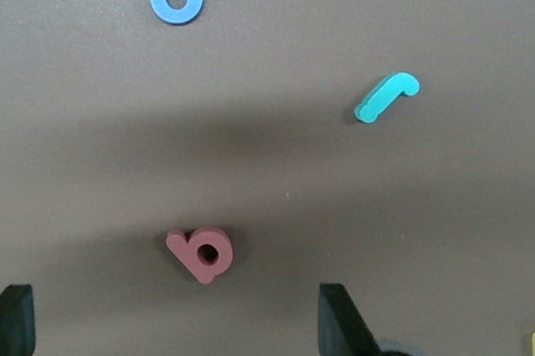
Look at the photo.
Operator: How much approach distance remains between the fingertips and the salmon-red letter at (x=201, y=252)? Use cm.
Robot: 8.4 cm
